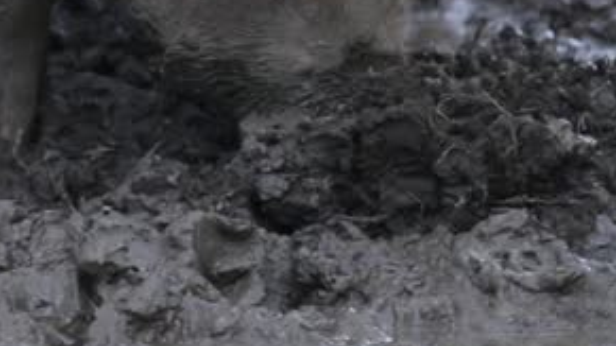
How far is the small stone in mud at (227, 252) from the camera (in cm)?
781.2
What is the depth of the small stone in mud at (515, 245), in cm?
794.1
